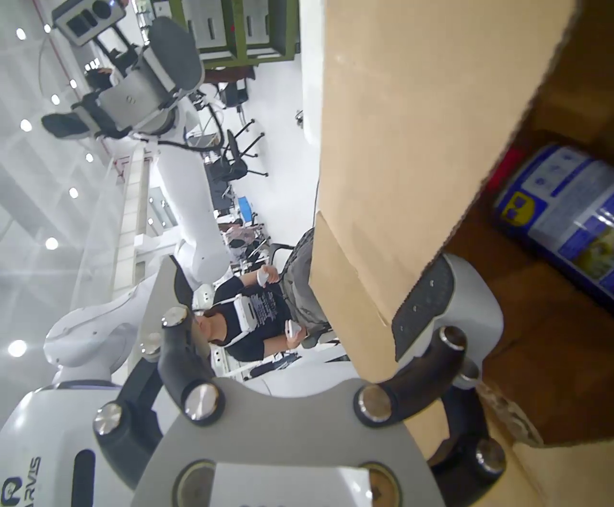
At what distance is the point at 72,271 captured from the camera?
3912 mm

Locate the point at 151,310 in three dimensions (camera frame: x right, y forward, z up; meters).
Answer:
(-0.058, 0.089, -0.025)

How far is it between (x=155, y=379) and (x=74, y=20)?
34.2cm

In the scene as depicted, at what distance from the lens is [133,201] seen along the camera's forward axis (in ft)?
17.40

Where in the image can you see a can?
[561, 211]

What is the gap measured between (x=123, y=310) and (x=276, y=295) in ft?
2.42

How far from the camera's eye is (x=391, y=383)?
0.06 metres

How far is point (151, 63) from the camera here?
199 mm

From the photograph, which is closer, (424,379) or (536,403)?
(424,379)

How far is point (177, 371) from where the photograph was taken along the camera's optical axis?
65 mm

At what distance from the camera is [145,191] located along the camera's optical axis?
17.697 feet

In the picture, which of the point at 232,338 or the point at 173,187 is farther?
the point at 232,338

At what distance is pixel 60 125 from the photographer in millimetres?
180

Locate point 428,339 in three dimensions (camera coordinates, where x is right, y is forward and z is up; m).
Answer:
(0.042, 0.071, -0.030)

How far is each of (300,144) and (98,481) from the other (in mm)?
2066

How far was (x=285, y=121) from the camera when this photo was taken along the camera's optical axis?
2.07 metres

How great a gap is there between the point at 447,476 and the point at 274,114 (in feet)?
8.49

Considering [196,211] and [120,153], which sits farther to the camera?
[120,153]
